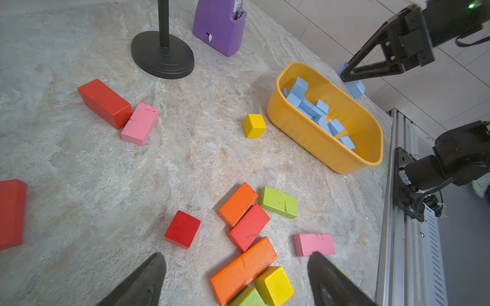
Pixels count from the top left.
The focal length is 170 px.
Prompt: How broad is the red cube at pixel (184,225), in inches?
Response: 1.1

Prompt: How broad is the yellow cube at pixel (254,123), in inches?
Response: 1.6

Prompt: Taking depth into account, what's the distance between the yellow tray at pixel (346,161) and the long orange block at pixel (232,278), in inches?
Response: 10.3

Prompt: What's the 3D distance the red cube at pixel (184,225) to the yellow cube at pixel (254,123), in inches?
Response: 7.2

